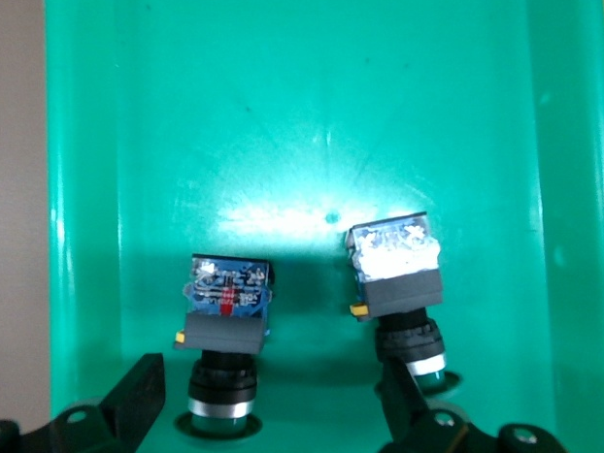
From the viewpoint of this photo, the spot at (440, 443) is 94 millimeters away.
The z-distance from the camera to the spot at (574, 49) is 177 millimeters.
Depth comparison of the spot at (520, 126) and the spot at (185, 435): the farther is the spot at (520, 126).
In camera coordinates, the spot at (392, 310) has a depth of 158 millimeters.
